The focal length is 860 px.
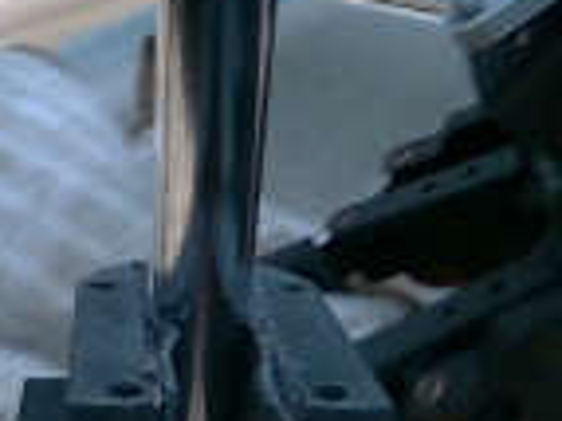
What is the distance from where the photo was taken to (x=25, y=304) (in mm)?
204

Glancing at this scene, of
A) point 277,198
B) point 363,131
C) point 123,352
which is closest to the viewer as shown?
point 123,352

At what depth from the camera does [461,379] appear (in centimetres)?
16.8

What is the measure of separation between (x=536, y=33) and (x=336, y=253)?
87 millimetres

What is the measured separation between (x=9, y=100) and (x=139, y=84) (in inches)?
7.91

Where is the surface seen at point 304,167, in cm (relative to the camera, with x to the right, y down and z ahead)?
(0.8, -1.8, 36.9)

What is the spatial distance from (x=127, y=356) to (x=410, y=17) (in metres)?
0.506

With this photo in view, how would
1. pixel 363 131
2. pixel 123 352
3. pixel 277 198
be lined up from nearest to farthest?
1. pixel 123 352
2. pixel 277 198
3. pixel 363 131

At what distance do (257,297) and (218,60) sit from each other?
0.030 metres

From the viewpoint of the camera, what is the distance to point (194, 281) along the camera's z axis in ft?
0.285

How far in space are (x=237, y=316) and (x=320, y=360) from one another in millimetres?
10

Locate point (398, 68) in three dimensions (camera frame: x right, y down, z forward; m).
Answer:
(0.059, -0.073, 0.480)

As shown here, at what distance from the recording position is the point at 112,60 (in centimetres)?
46.1

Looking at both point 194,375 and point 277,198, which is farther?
point 277,198

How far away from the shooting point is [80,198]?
0.721 feet

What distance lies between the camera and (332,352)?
0.087 metres

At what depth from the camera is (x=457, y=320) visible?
0.175m

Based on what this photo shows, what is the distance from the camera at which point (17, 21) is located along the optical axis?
0.510 meters

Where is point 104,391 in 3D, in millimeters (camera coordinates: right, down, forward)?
(-16, 17, 77)

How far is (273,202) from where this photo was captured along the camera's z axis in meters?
0.340

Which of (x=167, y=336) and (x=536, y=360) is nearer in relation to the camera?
(x=167, y=336)

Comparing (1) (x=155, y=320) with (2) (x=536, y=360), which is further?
(2) (x=536, y=360)
